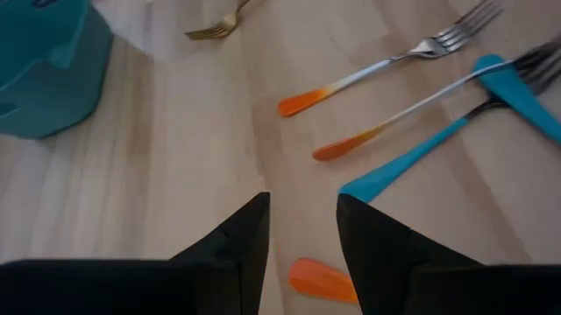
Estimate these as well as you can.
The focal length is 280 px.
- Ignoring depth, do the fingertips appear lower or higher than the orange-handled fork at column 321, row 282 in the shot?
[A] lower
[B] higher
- B
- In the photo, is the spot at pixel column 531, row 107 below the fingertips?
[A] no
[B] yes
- A
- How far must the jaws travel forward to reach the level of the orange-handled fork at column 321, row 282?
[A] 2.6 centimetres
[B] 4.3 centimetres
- B
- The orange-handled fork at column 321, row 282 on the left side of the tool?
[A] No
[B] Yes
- A
